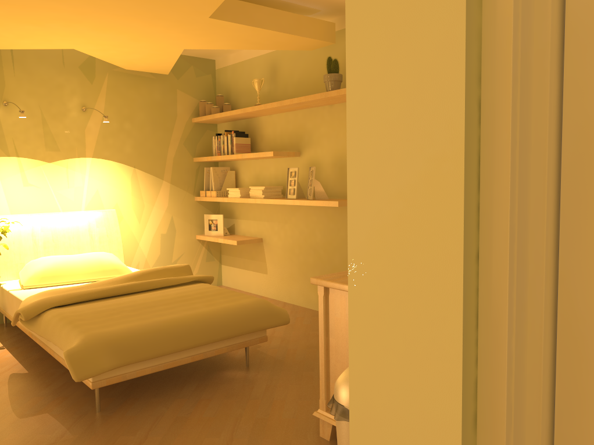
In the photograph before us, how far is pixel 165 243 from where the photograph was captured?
5147mm

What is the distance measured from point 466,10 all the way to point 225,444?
6.40ft

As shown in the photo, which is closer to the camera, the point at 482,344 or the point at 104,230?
the point at 482,344

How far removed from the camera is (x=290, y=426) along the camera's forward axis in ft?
7.86

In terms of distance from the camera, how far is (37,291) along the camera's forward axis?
3.62 metres

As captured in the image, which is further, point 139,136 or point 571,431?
point 139,136

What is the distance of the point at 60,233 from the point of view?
4362mm

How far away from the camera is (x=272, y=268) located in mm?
4913

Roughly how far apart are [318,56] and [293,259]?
5.82ft

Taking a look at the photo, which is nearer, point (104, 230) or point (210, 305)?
point (210, 305)

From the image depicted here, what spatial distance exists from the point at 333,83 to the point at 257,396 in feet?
7.52

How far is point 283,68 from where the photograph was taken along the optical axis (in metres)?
4.59

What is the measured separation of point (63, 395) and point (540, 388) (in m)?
2.51

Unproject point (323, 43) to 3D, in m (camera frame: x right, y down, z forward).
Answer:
(0.20, -1.34, 3.86)

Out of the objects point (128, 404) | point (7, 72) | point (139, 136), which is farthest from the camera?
point (139, 136)

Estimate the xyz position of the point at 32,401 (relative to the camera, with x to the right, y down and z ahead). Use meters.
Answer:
(-1.40, 0.95, 2.73)

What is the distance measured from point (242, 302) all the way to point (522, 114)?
2.22 meters

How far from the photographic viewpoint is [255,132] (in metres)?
4.96

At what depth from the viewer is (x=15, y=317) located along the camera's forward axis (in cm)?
298

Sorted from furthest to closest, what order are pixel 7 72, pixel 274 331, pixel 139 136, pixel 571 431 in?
1. pixel 139 136
2. pixel 7 72
3. pixel 274 331
4. pixel 571 431

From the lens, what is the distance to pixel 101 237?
4571 millimetres

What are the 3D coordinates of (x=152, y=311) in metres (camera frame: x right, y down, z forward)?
(-0.80, 0.50, 2.86)
